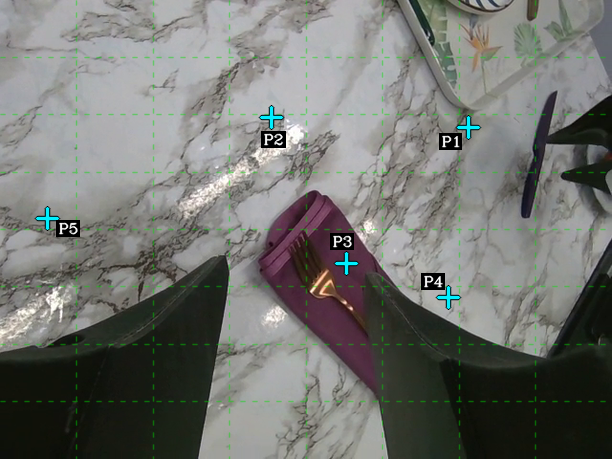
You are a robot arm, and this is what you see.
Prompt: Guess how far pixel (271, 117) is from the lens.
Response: 31.8 centimeters

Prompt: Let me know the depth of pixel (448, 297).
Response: 39.7 centimeters

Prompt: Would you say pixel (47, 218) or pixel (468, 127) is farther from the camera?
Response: pixel (468, 127)

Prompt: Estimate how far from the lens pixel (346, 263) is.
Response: 32.6 centimeters

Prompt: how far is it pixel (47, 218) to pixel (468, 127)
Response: 42.6 centimeters

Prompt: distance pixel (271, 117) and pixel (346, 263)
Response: 14.1 centimeters

